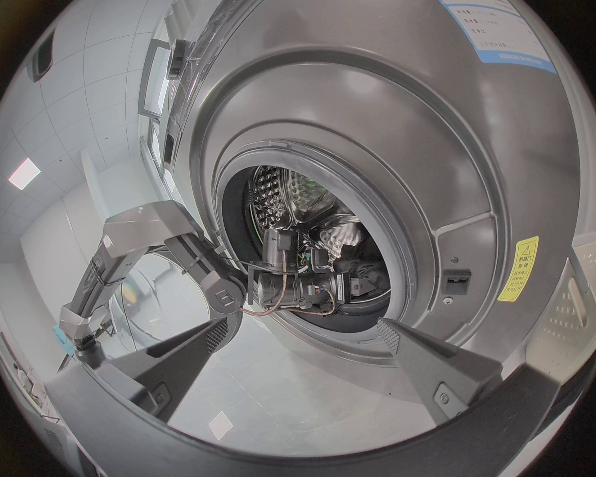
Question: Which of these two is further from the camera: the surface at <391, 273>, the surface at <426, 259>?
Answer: the surface at <391, 273>

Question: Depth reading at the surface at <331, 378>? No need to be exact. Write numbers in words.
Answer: forty-one centimetres

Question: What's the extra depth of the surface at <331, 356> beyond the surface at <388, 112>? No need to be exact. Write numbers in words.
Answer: twenty-three centimetres

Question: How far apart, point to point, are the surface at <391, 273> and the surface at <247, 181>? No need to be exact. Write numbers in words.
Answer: twenty-five centimetres

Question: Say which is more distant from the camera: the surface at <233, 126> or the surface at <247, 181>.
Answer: the surface at <247, 181>

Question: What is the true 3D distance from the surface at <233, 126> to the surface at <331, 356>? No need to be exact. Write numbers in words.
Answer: forty-three centimetres

